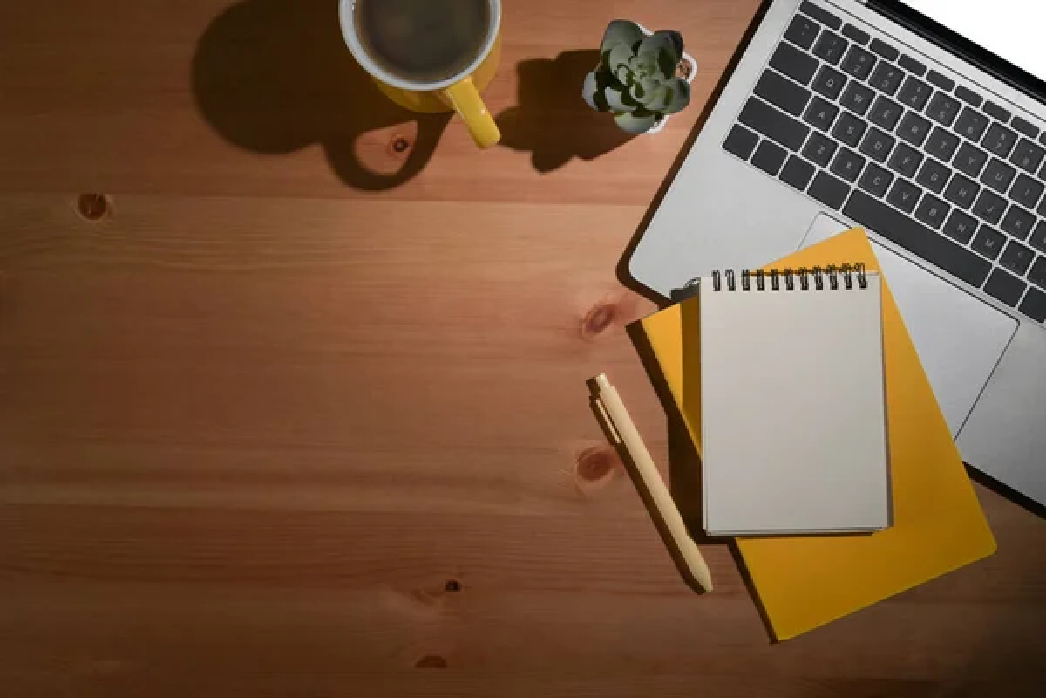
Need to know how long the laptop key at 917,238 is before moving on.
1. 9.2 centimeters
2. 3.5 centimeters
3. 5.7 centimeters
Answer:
1
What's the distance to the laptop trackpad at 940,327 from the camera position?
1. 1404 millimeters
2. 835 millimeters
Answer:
2
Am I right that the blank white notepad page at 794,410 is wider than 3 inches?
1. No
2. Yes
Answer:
2
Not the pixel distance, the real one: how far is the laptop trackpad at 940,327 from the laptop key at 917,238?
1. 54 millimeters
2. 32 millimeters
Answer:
1
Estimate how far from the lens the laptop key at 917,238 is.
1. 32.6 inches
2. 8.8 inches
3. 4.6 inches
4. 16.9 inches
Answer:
1
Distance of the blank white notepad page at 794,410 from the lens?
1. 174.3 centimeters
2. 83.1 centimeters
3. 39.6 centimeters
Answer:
2
